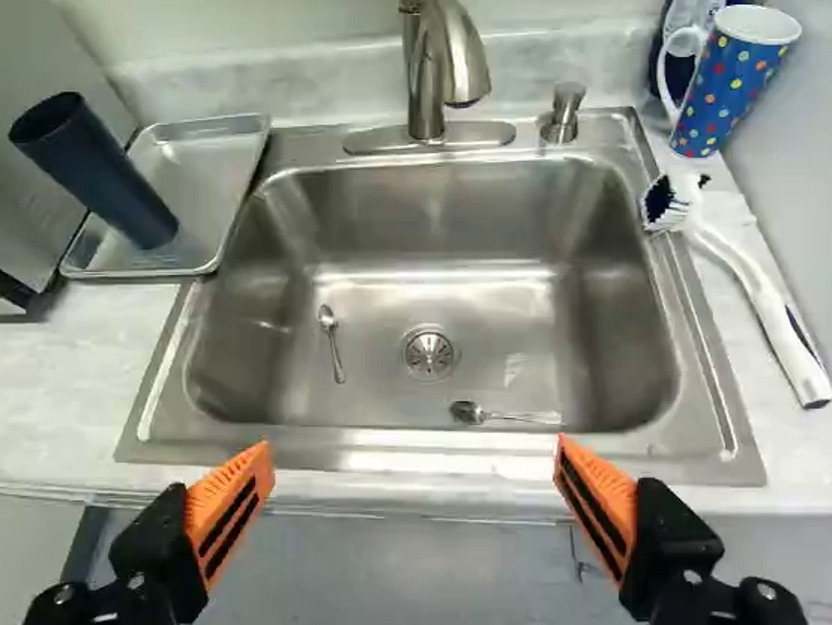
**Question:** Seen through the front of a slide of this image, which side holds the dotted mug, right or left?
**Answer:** right

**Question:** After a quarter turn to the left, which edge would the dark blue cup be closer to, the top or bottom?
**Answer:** bottom

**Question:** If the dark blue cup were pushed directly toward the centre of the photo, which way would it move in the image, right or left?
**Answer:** right

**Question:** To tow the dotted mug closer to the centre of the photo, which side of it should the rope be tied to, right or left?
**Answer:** left

